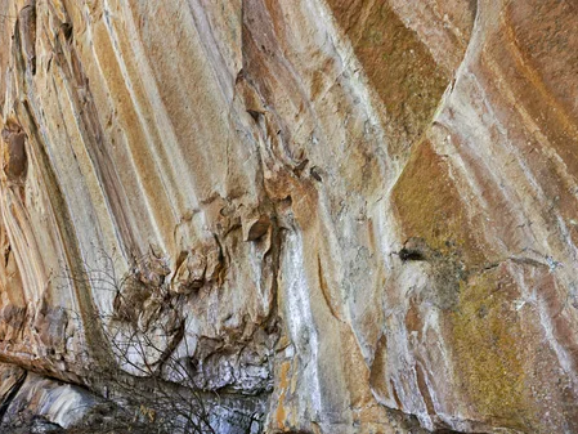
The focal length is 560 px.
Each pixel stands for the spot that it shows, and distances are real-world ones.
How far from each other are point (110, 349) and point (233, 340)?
7.93 ft

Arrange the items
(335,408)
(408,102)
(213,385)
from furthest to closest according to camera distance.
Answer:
(213,385) > (335,408) > (408,102)

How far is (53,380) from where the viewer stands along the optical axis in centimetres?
857

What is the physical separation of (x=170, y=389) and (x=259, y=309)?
1818mm

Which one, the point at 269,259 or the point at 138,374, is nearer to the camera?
the point at 269,259

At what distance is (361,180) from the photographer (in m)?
2.91

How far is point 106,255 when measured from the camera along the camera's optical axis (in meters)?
5.96

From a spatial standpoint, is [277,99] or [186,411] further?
[186,411]

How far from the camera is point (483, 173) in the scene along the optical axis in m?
2.20

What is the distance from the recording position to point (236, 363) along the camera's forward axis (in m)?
4.54

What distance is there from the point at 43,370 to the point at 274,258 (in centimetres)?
614

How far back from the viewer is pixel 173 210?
4681mm

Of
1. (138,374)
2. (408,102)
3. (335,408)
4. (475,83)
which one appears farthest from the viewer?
(138,374)

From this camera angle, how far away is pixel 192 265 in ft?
15.1

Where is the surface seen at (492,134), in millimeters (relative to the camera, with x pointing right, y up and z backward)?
(796, 323, -2160)

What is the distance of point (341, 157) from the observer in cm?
301

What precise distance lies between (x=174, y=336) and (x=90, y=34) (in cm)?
278

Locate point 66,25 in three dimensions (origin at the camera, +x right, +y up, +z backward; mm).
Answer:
(-2145, 1854, -5602)

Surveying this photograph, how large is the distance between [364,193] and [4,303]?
8.36m

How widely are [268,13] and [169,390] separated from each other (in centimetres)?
366

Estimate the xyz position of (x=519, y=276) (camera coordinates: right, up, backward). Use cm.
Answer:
(88, -23, -210)

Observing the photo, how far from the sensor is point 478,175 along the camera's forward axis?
2221 millimetres

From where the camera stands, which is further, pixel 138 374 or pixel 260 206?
pixel 138 374
